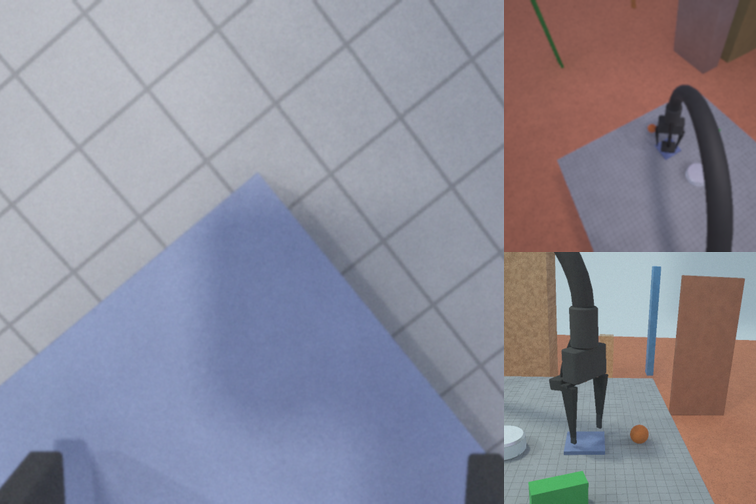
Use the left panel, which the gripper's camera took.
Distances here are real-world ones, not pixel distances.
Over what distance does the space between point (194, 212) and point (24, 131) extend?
0.036 meters

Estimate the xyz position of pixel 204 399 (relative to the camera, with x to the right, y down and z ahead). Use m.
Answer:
(-0.009, 0.029, 0.107)

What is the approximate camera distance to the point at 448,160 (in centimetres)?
10.7

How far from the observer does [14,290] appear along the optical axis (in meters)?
0.112

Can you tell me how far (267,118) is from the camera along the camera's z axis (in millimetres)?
106

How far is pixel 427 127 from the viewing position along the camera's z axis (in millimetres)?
106

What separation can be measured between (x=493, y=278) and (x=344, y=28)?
0.193ft

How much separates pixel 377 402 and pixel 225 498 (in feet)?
0.120

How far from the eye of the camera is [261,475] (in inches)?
4.34

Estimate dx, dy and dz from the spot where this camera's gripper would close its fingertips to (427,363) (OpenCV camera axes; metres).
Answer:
(0.035, -0.018, 0.015)

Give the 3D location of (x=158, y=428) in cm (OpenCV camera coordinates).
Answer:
(-1.9, 3.5, 10.8)

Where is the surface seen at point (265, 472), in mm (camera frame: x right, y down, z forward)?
(3, 45, 110)

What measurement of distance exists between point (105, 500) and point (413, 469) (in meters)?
0.063

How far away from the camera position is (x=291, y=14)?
0.103 meters

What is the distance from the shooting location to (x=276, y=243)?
10.2 centimetres

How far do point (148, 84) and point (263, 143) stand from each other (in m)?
0.024

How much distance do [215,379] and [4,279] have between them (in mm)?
47

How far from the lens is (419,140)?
0.350ft

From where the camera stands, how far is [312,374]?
0.106 metres
